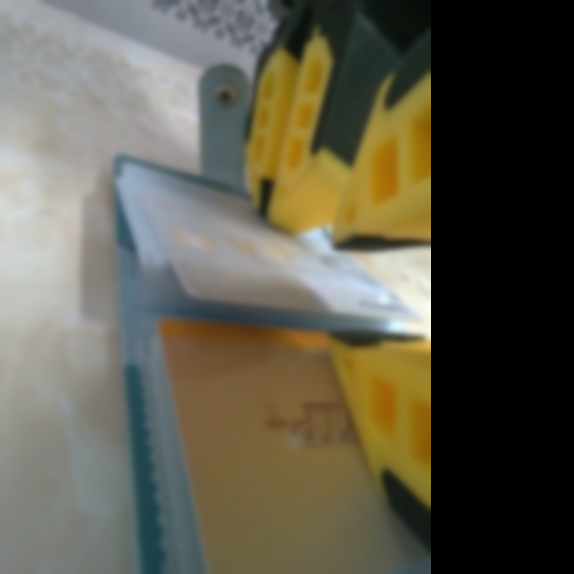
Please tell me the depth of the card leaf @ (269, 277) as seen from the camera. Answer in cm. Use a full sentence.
The z-distance from the camera to the card leaf @ (269, 277) is 10.1cm.
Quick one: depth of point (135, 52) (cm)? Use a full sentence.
Along the camera's viewing axis, point (135, 52) is 36.8cm out.
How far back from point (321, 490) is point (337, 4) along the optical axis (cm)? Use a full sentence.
Point (337, 4) sits deeper in the scene than point (321, 490), by 3.9cm.
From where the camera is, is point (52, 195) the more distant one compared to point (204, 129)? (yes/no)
No.
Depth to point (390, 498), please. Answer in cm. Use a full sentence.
The camera sees point (390, 498) at a depth of 6.1cm.
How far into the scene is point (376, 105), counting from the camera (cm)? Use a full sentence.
In this image, the depth of point (376, 105) is roughly 6.6cm.
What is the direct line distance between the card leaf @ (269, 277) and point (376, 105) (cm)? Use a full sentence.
The direct distance between the card leaf @ (269, 277) and point (376, 105) works out to 4.9cm.
